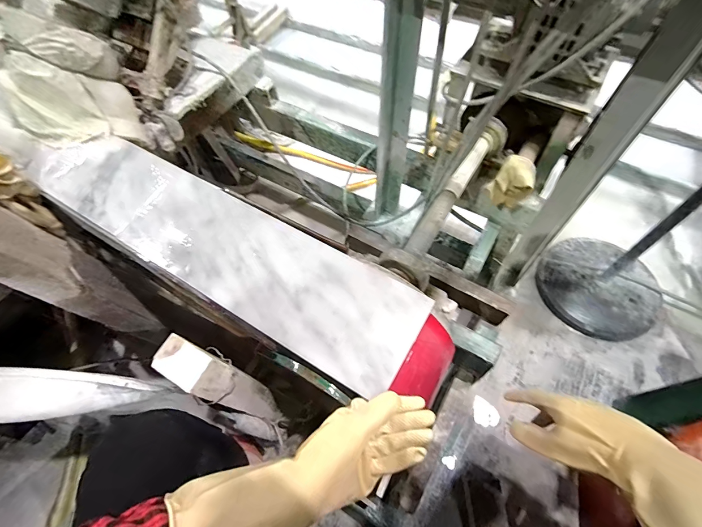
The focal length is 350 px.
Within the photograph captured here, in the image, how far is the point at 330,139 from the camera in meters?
1.088

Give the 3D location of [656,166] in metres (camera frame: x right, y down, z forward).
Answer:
(1.552, -0.490, 1.789)

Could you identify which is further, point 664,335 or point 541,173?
point 664,335

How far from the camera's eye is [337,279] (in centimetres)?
46.7

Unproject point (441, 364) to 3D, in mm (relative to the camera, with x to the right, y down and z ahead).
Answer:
(131, 146, 512)

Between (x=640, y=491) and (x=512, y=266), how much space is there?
0.673 meters

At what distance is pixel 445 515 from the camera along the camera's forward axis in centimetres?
95.1

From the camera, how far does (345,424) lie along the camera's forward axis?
0.365 metres

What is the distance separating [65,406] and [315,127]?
2.956ft

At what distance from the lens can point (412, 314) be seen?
44.5 centimetres

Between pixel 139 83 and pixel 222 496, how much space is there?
29.89 inches

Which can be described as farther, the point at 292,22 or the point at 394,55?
the point at 292,22

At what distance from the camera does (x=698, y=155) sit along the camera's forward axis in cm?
162.1

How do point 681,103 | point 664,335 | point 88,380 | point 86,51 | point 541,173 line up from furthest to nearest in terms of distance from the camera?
point 681,103
point 664,335
point 541,173
point 86,51
point 88,380

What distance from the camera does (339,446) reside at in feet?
1.147

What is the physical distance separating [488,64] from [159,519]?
0.891 metres

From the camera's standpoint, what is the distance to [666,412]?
50.9 cm

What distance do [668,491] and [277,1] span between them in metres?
2.656

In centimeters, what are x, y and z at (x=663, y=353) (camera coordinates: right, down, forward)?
(105.5, 30.5, 118.8)

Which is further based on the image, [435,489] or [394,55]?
[435,489]

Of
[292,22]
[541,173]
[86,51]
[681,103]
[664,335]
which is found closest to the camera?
[86,51]

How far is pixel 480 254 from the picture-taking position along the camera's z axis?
921 millimetres

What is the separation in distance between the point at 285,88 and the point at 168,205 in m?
1.586
